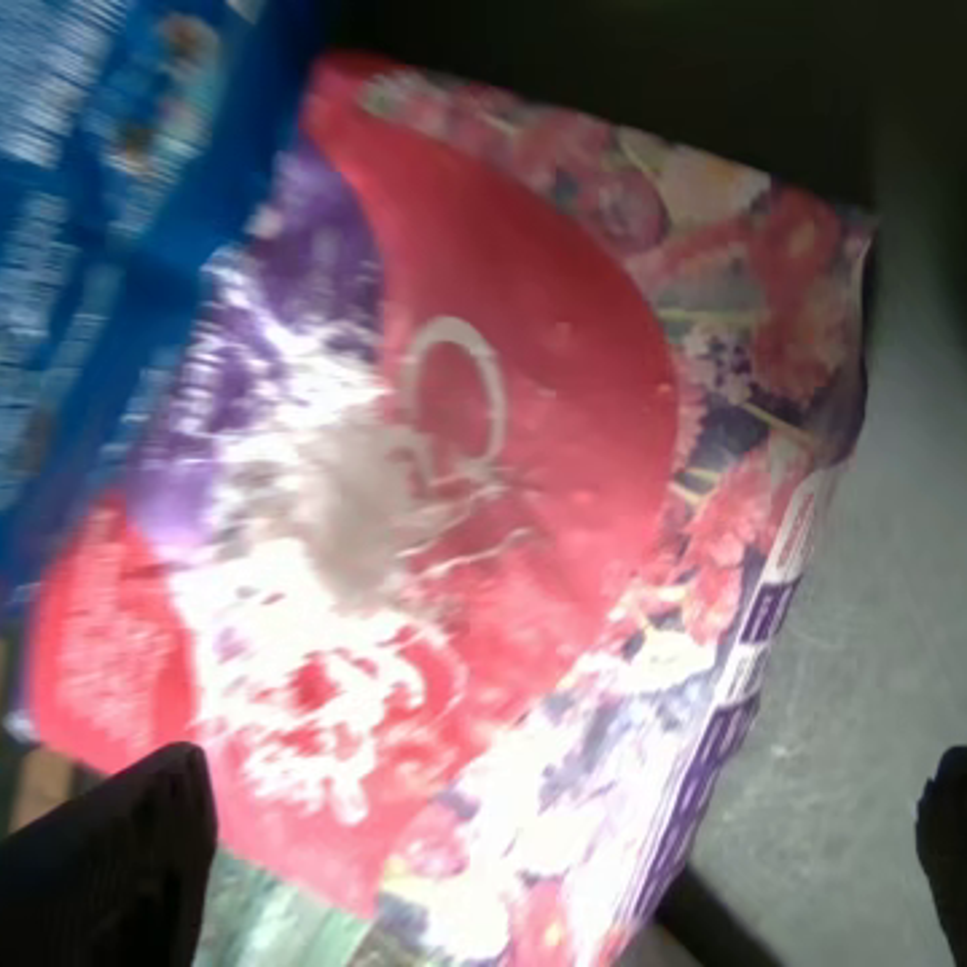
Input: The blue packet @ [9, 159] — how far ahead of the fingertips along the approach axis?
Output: 1.5 inches
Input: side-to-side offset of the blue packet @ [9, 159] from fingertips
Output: 2.6 inches left
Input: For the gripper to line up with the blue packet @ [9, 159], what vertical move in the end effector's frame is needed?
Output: 2.4 inches up
